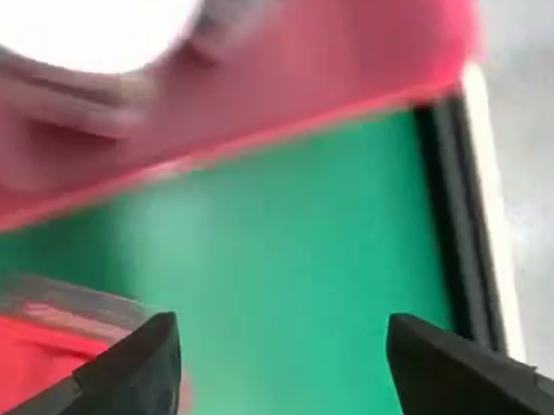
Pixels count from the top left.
Determine the displacement, expressed in the gripper frame, that brings the fingertips to the white-capped jar near (75,38). Measure in centimetres. A rough figure will do.
5 centimetres to the left; 6 centimetres up; 2 centimetres forward
